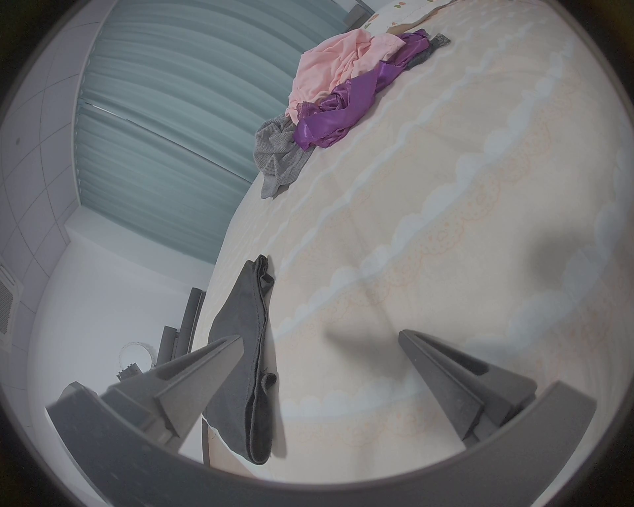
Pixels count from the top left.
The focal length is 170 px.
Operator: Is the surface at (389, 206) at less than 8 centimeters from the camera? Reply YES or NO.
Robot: NO
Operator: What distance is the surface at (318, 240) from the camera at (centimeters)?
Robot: 16.8 centimeters
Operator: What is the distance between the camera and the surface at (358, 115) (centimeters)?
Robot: 18.7 centimeters
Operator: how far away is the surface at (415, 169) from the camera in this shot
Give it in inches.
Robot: 4.0 inches
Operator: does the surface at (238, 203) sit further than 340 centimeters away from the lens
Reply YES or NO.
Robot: NO
